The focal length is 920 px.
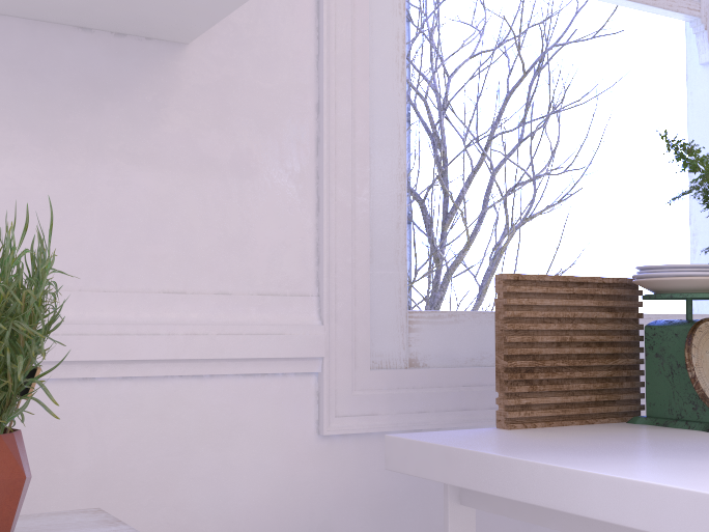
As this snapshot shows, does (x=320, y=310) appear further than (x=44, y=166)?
Yes

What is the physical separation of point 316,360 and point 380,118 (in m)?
0.48

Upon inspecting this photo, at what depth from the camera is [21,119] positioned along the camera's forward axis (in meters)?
1.34

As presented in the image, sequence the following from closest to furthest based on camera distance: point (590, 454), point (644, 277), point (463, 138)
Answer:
point (590, 454), point (644, 277), point (463, 138)

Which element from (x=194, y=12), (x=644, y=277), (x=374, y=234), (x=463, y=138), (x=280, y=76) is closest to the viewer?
(x=194, y=12)

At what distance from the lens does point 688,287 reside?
144 centimetres

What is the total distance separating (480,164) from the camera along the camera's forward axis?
386 cm

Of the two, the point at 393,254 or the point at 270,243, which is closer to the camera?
the point at 270,243

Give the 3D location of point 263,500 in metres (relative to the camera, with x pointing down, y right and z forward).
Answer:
(0.39, -0.15, 1.52)

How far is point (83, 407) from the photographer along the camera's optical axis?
53.8 inches

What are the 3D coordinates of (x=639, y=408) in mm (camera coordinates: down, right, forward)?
(234, 466, 1548)

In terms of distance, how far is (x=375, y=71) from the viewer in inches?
68.4

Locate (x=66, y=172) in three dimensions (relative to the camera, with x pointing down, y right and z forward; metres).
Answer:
(-0.14, -0.44, 1.37)

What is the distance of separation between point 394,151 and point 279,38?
314 mm

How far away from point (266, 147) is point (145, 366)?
1.40ft

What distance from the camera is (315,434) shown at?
5.18 feet

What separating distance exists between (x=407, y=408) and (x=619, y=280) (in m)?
0.43

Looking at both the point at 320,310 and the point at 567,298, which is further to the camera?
the point at 320,310

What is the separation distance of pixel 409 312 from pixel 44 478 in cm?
74

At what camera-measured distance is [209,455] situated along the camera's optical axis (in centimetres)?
147

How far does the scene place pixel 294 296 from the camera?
1575mm

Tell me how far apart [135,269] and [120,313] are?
8cm

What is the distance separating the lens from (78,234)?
1.38 meters
